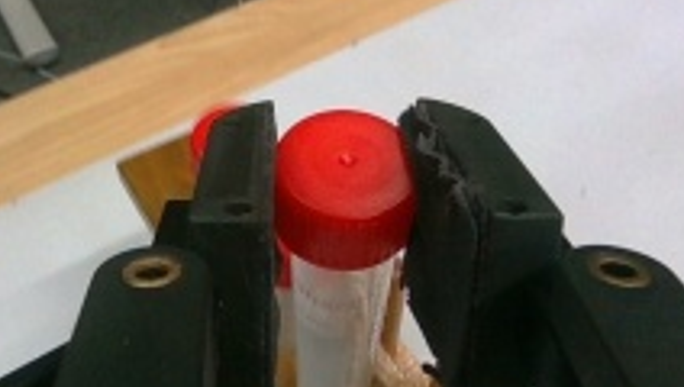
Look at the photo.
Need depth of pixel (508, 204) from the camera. approximately 3.0 inches
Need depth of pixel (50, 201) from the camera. approximately 12.5 inches
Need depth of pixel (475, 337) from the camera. approximately 3.1 inches
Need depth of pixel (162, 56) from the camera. approximately 16.5 inches
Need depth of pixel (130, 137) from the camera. approximately 14.7 inches
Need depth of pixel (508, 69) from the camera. approximately 15.0 inches
